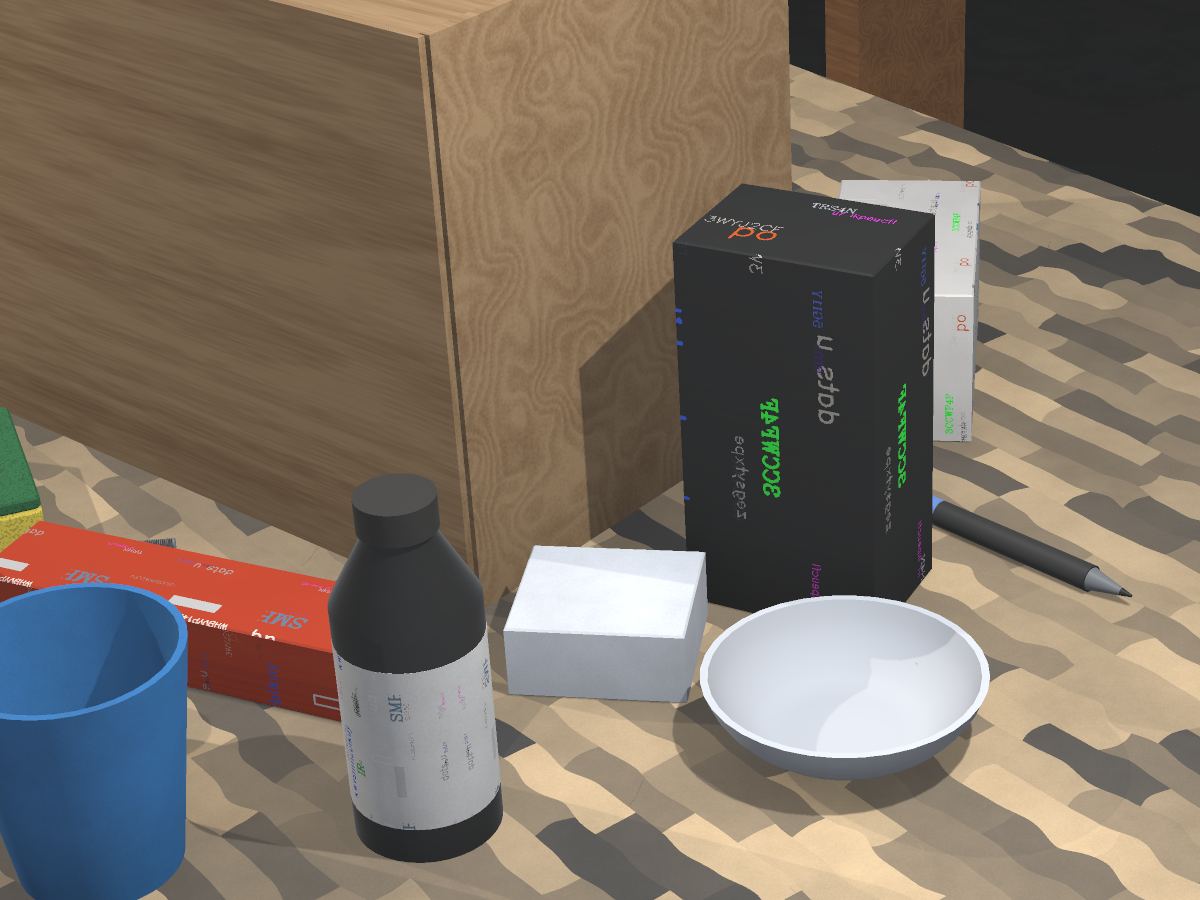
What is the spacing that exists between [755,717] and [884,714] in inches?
1.98

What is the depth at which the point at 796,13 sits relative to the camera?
4.43m

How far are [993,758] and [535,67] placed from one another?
0.32 meters

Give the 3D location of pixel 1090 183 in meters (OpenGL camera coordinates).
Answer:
(0.277, 0.150, -1.441)

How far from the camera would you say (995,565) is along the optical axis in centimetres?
109.3

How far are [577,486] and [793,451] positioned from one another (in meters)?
0.13

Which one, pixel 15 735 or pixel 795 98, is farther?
pixel 795 98

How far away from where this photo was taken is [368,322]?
1.05 metres

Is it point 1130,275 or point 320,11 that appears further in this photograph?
point 1130,275

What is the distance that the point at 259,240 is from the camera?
107.6 cm

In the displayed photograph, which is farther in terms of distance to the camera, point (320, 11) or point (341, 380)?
point (341, 380)

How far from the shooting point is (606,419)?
1114 mm

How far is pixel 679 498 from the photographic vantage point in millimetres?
1158

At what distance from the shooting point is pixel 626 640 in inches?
39.56

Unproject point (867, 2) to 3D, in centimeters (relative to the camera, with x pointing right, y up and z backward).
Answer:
(28.4, 47.5, -271.6)

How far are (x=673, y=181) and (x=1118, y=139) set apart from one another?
2.88m

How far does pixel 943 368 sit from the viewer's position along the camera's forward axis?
3.842ft
